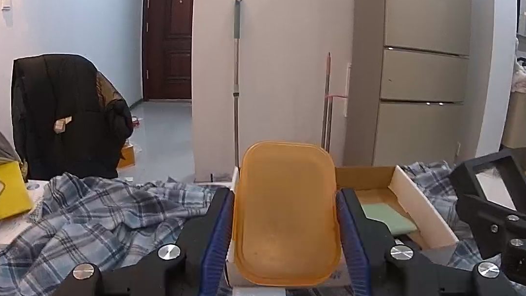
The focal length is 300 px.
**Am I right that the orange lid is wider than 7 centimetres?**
no

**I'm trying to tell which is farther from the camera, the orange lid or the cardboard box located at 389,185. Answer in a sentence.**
The cardboard box sits farther back.

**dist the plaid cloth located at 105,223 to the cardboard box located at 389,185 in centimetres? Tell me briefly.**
~40.1 centimetres

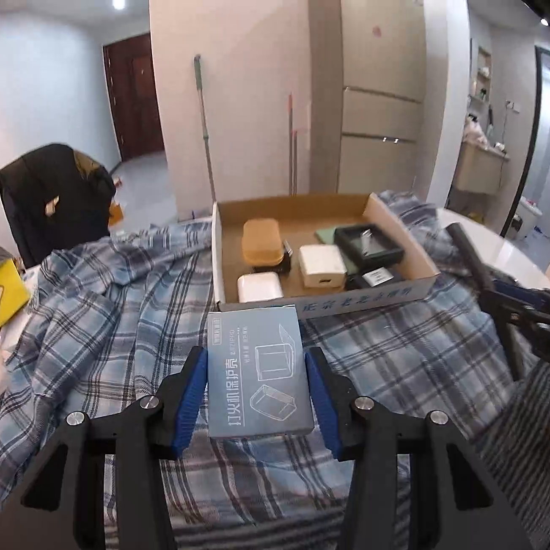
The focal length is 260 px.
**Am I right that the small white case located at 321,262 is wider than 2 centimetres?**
yes

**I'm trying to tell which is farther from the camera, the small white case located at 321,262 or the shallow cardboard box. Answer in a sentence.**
The shallow cardboard box sits farther back.

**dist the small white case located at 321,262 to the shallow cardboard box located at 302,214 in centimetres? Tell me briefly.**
~12.1 centimetres

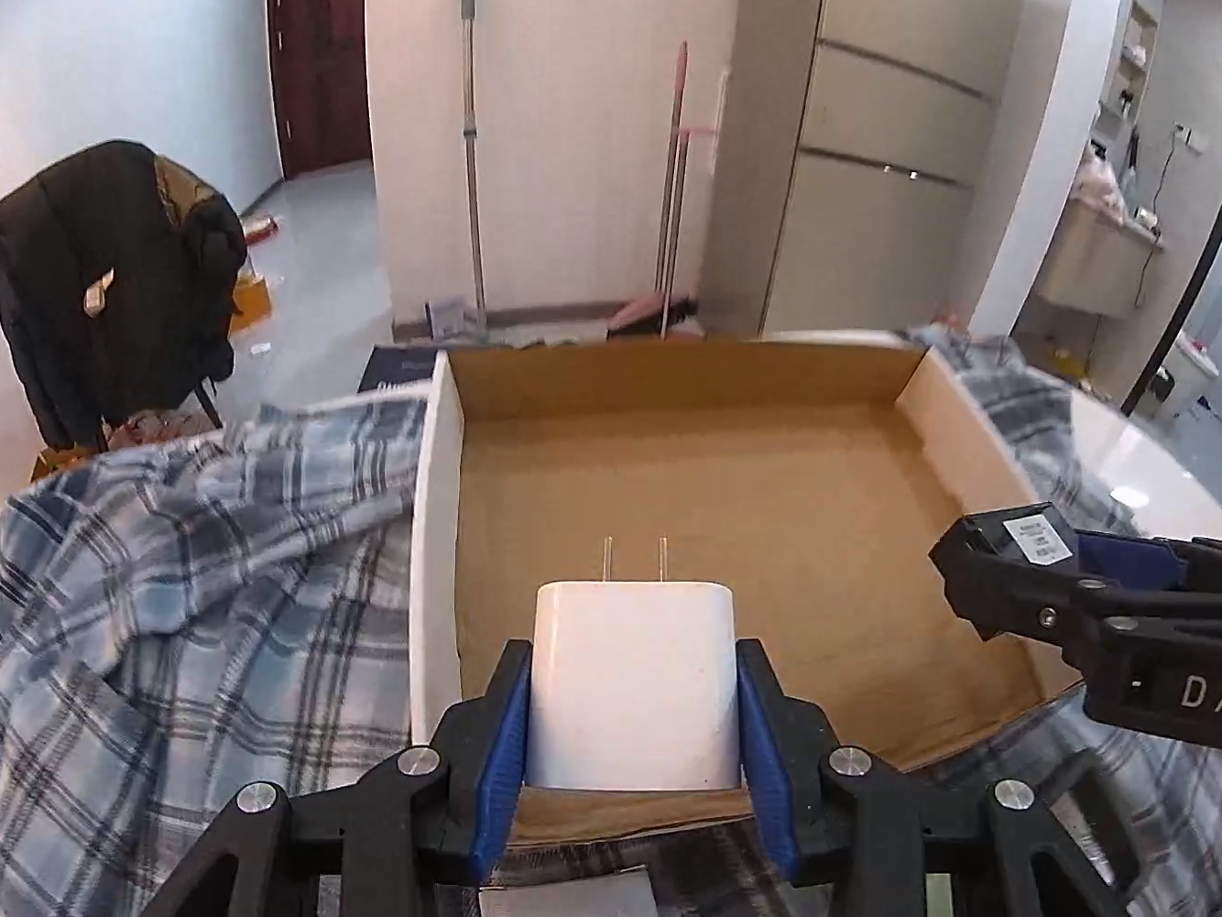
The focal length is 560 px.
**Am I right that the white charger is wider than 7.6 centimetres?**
no

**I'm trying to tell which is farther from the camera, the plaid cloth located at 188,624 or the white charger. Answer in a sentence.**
The plaid cloth sits farther back.

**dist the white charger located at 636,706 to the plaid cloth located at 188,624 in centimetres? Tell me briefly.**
~19.6 centimetres

